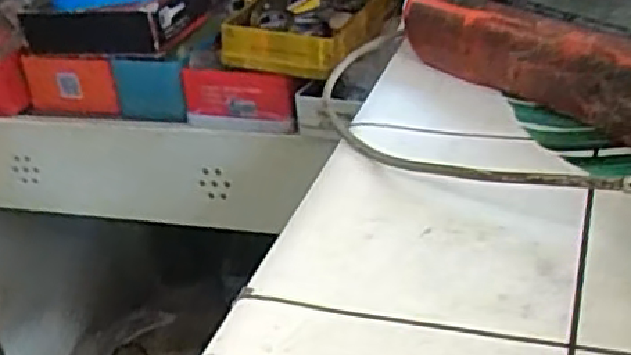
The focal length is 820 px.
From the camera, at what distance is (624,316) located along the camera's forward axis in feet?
0.793

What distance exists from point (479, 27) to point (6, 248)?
833 millimetres

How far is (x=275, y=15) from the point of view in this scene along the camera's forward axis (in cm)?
70.6

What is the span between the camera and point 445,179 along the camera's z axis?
307mm

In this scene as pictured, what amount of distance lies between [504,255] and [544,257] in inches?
0.51

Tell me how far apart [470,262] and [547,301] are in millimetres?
29

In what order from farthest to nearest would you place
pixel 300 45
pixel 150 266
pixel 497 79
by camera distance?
pixel 150 266 > pixel 300 45 > pixel 497 79

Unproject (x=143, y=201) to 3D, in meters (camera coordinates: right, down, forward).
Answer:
(-0.160, 0.023, 0.760)

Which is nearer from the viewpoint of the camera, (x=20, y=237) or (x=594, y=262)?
(x=594, y=262)

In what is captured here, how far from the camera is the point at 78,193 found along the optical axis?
2.556 feet

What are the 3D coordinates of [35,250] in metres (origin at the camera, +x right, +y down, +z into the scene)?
(-0.357, 0.093, 1.041)

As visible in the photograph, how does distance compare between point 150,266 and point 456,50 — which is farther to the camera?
point 150,266

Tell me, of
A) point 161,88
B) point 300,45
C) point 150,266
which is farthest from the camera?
point 150,266

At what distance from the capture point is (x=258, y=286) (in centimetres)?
27.4

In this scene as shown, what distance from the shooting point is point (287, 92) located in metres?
0.668

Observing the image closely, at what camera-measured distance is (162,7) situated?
0.708m

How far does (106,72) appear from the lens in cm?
73.0

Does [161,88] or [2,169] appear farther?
[2,169]

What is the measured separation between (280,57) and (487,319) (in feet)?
1.396

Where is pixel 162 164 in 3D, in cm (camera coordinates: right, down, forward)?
(-13.7, -1.2, 73.5)

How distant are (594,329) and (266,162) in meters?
0.472

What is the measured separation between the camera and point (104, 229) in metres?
1.016
